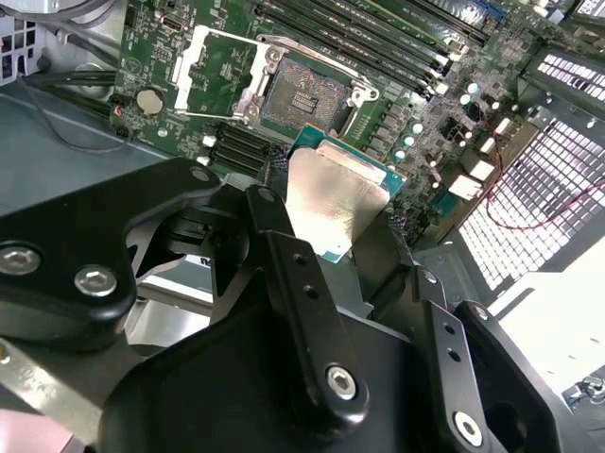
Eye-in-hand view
The distance between the lens and the spot at pixel 499,97 is 29.3 centimetres.
Looking through the camera, the spot at pixel 602,233 is about 19.6 centimetres away.
A straight line from the spot at pixel 438,67 to the spot at pixel 452,52 would be 1.3 centimetres long.
The camera depth at the spot at pixel 532,232 is 24.9 centimetres.
Looking through the camera, the spot at pixel 499,102 is about 29.4 centimetres away.
Between the spot at pixel 500,378 and the spot at pixel 532,232, the distance is 19.0 centimetres.
Checking the spot at pixel 500,378 against the spot at pixel 452,52, the farther from the camera turns out to be the spot at pixel 452,52.
The spot at pixel 438,67 sits 27.8 centimetres from the camera.
